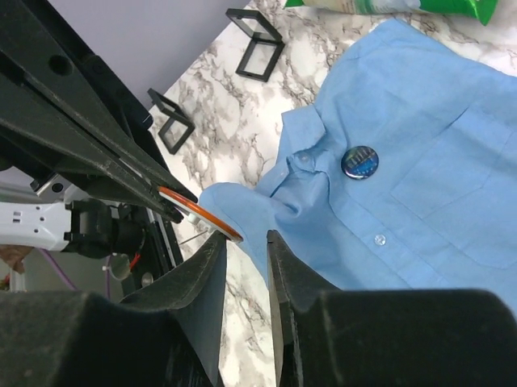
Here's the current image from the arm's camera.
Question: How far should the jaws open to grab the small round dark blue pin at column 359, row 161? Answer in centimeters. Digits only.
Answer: 4.3

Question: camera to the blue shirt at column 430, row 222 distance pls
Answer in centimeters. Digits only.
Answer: 31.9

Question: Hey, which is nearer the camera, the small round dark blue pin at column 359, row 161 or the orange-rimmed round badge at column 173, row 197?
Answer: orange-rimmed round badge

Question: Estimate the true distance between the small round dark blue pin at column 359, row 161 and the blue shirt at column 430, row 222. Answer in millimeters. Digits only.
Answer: 106

